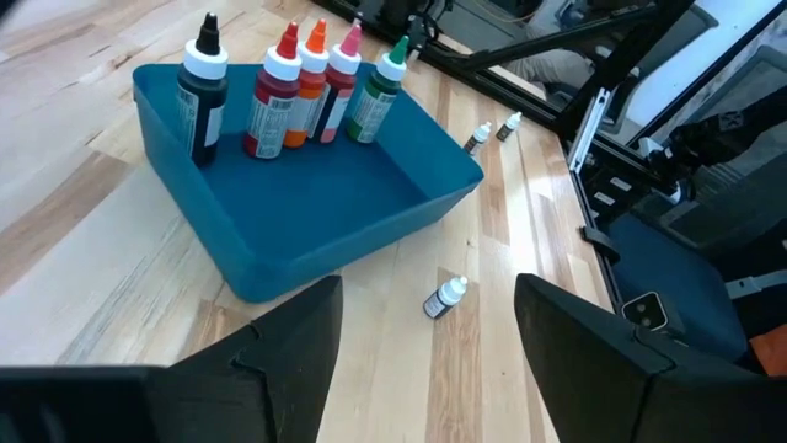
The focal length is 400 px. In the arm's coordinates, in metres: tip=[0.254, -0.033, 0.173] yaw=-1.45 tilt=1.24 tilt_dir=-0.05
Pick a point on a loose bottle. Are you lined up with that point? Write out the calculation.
Loose bottle: at (445, 295)
Spot straight below the gripper: below the picture
Error right in the picture: about 0.101 m
Error up in the picture: about 0.135 m
Picture right, in the arm's axes = (cos(yaw), sin(yaw)) = (cos(-1.45), sin(-1.45)) = (0.121, -0.993)
Picture up, in the arm's axes = (-sin(yaw), cos(yaw)) = (0.993, 0.121)
Move = error right * picture right + error up * picture up = 0.101 * (0.121, -0.993) + 0.135 * (0.993, 0.121) = (0.146, -0.084) m
New position = tip + move = (0.254, -0.033) + (0.146, -0.084) = (0.400, -0.117) m
Length of the move = sqrt(0.146^2 + (-0.084)^2) = 0.168 m
Lined up (within 0.02 m)? 0.168 >= 0.02, so no
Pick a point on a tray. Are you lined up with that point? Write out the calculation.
Tray: at (308, 202)
Spot straight below the gripper: below the picture
Error right in the picture: about -0.021 m
Error up in the picture: about 0.215 m
Picture right, in the arm's axes = (cos(yaw), sin(yaw)) = (cos(-1.45), sin(-1.45)) = (0.121, -0.993)
Picture up, in the arm's axes = (-sin(yaw), cos(yaw)) = (0.993, 0.121)
Move = error right * picture right + error up * picture up = -0.021 * (0.121, -0.993) + 0.215 * (0.993, 0.121) = (0.211, 0.047) m
New position = tip + move = (0.254, -0.033) + (0.211, 0.047) = (0.465, 0.014) m
Length of the move = sqrt(0.211^2 + 0.047^2) = 0.216 m
Lined up (within 0.02 m)? 0.216 >= 0.02, so no
